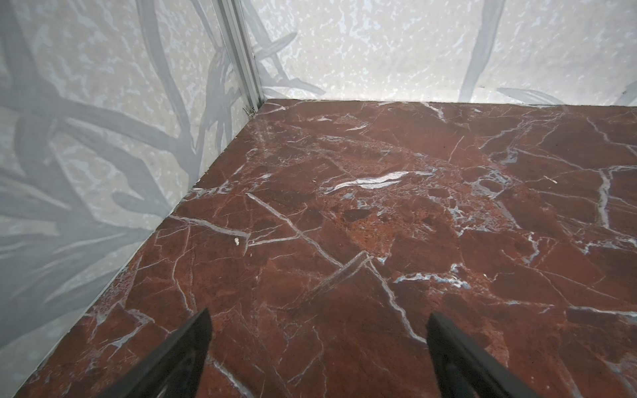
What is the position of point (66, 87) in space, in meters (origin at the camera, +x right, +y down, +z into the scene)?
(-0.238, -0.098, 0.211)

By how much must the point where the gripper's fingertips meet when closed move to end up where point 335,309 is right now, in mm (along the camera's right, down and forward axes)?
(14, 29, 77)

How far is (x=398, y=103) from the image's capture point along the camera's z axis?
366mm

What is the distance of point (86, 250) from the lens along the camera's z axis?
0.239 meters

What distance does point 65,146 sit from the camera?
21.5cm

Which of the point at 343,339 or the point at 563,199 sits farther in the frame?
the point at 563,199

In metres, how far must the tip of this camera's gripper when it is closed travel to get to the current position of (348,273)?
0.099

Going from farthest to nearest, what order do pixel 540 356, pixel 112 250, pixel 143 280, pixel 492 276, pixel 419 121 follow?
pixel 419 121 → pixel 112 250 → pixel 143 280 → pixel 492 276 → pixel 540 356

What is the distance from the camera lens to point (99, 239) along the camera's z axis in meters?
0.249

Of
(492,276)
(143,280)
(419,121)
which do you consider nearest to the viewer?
(492,276)

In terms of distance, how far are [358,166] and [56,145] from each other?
11.91 inches

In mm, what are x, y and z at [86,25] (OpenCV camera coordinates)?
(-228, -159, 220)

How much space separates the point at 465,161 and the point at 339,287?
20.6 centimetres

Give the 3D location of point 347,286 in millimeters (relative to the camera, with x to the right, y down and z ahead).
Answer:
(24, 67, 181)

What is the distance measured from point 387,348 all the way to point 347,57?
0.402m

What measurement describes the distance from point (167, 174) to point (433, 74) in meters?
0.440

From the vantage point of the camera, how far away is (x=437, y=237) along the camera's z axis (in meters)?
0.201

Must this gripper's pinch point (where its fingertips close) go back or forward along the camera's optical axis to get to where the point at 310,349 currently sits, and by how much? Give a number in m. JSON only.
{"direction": "forward", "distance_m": 0.061}

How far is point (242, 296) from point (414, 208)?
177mm

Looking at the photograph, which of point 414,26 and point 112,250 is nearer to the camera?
point 112,250

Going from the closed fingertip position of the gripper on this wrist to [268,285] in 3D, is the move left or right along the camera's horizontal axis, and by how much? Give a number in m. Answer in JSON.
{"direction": "left", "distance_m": 0.040}

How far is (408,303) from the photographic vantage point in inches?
6.61

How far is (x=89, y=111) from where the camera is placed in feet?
0.751

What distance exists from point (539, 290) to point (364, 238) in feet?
0.429

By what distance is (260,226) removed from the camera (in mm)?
231

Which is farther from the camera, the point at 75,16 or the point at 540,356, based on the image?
the point at 75,16

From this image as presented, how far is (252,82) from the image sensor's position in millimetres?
441
